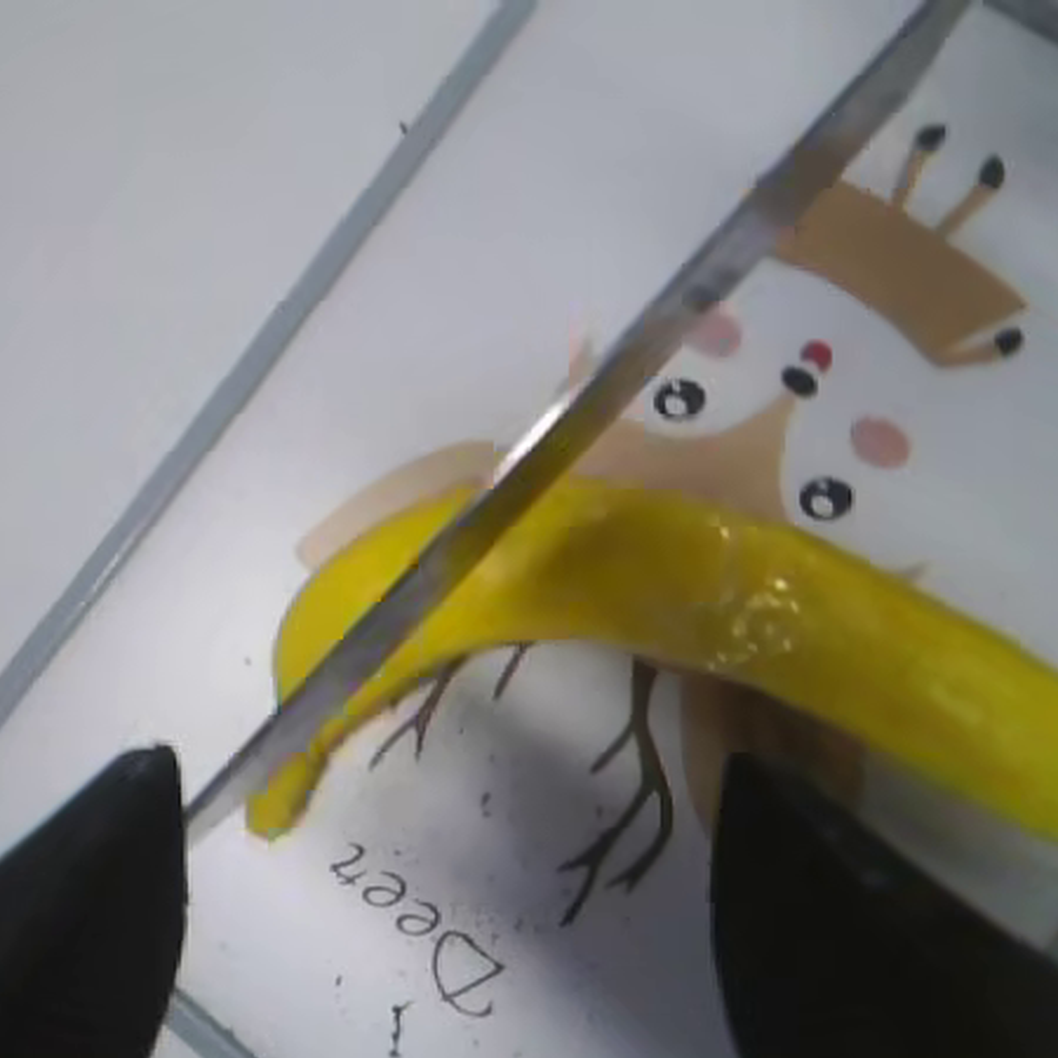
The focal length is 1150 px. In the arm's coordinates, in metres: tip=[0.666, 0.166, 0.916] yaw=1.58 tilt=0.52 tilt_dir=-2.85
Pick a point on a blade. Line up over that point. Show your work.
Blade: at (556, 440)
Spot straight below the gripper: (536, 761)
Offset right in the picture: about 0.005 m
Offset up in the picture: about 0.073 m
Picture right, in the arm's axes = (cos(yaw), sin(yaw)) = (cos(1.58), sin(1.58)) = (-0.009, 1.000)
Picture up, in the arm's axes = (-sin(yaw), cos(yaw)) = (-1.000, -0.009)
Move = offset right * picture right + offset up * picture up = 0.005 * (-0.009, 1.000) + 0.073 * (-1.000, -0.009) = (-0.073, 0.004) m
New position = tip + move = (0.666, 0.166) + (-0.073, 0.004) = (0.593, 0.170) m
Length of the move = sqrt((-0.073)^2 + 0.004^2) = 0.073 m
Lined up to begin with (within 0.02 m)? 0.073 >= 0.02, so no
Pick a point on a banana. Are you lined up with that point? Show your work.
Banana: at (657, 574)
Spot straight below the gripper: (536, 761)
Offset right in the picture: about 0.026 m
Offset up in the picture: about 0.040 m
Picture right, in the arm's axes = (cos(yaw), sin(yaw)) = (cos(1.58), sin(1.58)) = (-0.009, 1.000)
Picture up, in the arm's axes = (-sin(yaw), cos(yaw)) = (-1.000, -0.009)
Move = offset right * picture right + offset up * picture up = 0.026 * (-0.009, 1.000) + 0.040 * (-1.000, -0.009) = (-0.040, 0.026) m
New position = tip + move = (0.666, 0.166) + (-0.040, 0.026) = (0.626, 0.192) m
Length of the move = sqrt((-0.040)^2 + 0.026^2) = 0.048 m
Lined up (within 0.02 m)? 0.048 >= 0.02, so no
